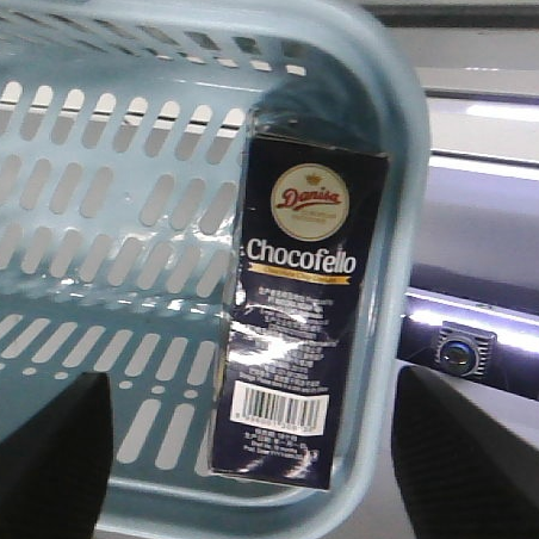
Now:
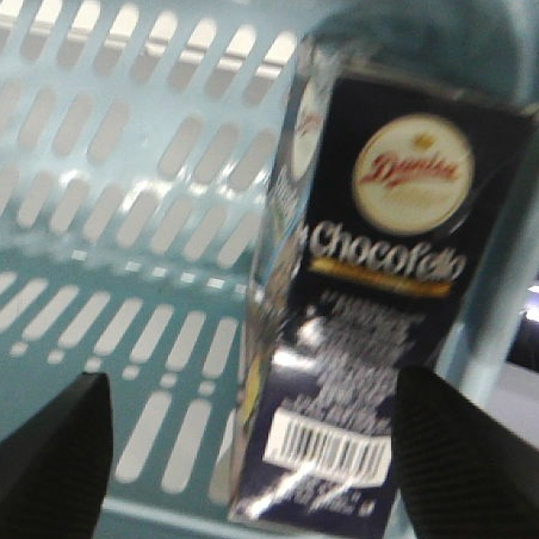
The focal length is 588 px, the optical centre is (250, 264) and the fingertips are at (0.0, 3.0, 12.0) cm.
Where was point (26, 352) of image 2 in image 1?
[36, 373]
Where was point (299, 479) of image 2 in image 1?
[259, 435]
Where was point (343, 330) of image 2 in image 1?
[277, 314]
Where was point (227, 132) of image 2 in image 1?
[195, 186]
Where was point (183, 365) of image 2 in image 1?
[170, 378]
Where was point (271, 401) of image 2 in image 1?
[231, 374]
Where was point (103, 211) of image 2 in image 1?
[95, 257]
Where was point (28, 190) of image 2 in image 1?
[29, 244]
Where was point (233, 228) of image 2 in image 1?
[206, 265]
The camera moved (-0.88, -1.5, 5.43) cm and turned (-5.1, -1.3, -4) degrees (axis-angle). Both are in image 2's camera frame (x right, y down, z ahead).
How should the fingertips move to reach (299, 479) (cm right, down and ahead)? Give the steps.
In image 1: (259, 435)
Lens distortion: small
Without the rotation = (259, 435) rotated by (5.1, 1.3, 4) degrees = (262, 380)
Shift in y = 380 - 479 = -99 px
Pixels from centre = 380 - 264 = 116 px
Depth = (focal length × move down - pixels from centre × move ahead) / shift = (588 × (-1.5) - 116 × 5.43) / (-99) = (-882 - 629.88) / (-99) = -1511.88 / (-99) = 15.3 cm
Right of the camera = (x - centre x) × depth / focal length = (299 - 250) × 15.3 / 588 = 1.3 cm
Down from the camera = (y - centre y) × depth / focal length = (479 - 264) × 15.3 / 588 = 5.6 cm
Offset = (right, down, depth) - fingertips = (1.3, 5.6, 15.3) - (0.0, 3.0, 12.0) = (1.3, 2.6, 3.3) cm
Between the fingers? no
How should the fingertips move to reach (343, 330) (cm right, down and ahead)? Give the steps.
In image 1: (277, 314)
Lens distortion: small
Without the rotation = (277, 314) rotated by (5.1, 1.3, 4) degrees = (289, 264)
Shift in y = 264 - 330 = -66 px
Pixels from centre = 264 - 264 = 0 px
Depth = (focal length × move down - pixels from centre × move ahead) / shift = (588 × (-1.5) - 0 × 5.43) / (-66) = (-882 - 0) / (-66) = -882 / (-66) = 13.4 cm
Right of the camera = (x - centre x) × depth / focal length = (343 - 250) × 13.4 / 588 = 2.1 cm
Down from the camera = (y - centre y) × depth / focal length = (330 - 264) × 13.4 / 588 = 1.5 cm
Offset = (right, down, depth) - fingertips = (2.1, 1.5, 13.4) - (0.0, 3.0, 12.0) = (2.1, -1.5, 1.4) cm
Between the fingers? no
